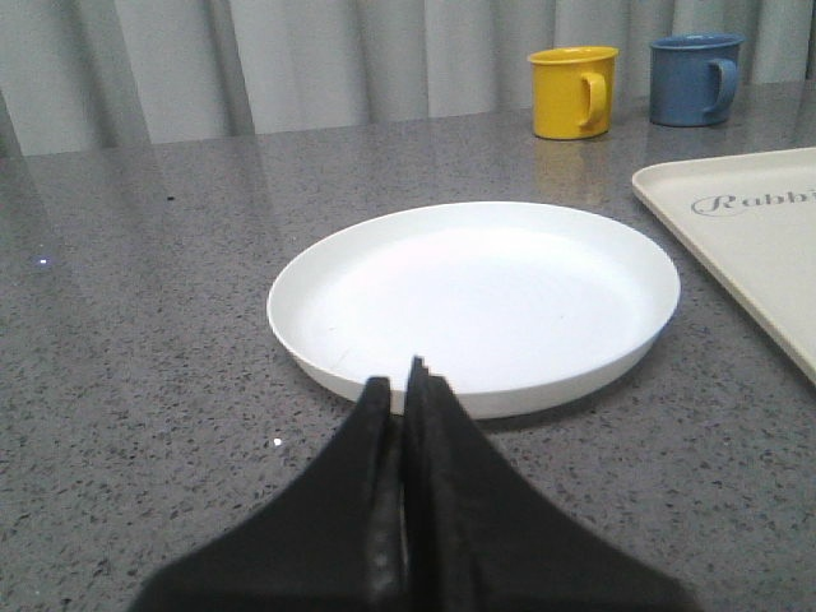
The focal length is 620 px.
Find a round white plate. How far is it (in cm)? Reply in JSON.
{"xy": [473, 298], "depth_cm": 30.8}
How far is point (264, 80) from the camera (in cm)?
67.1
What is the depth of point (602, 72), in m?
0.518
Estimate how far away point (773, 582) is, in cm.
15.9
